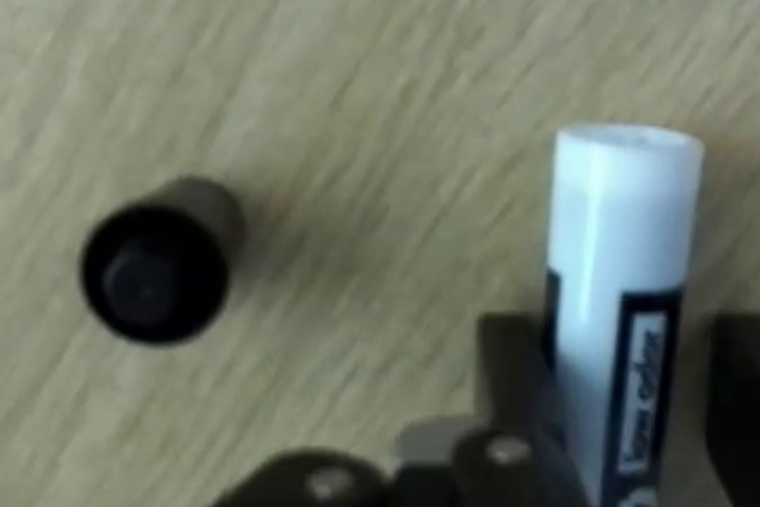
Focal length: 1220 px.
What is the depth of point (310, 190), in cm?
17.8
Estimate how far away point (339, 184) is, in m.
0.178
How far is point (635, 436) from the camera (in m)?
0.163
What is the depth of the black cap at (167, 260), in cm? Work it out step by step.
Physical size ≈ 1.8 cm
Edges: (136, 202), (203, 327)
Size in the image = √((203 - 136)² + (327 - 202)²) = 142 px
Distance from the camera = focal length · physical size / size in the image = 1220 · 1.8 / 142 = 15.5 cm
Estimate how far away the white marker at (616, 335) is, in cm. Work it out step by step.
Physical size ≈ 1.8 cm
Edges: (544, 326), (676, 344)
Size in the image = √((676 - 544)² + (344 - 326)²) = 133 px
Distance from the camera = focal length · physical size / size in the image = 1220 · 1.8 / 133 = 16.5 cm
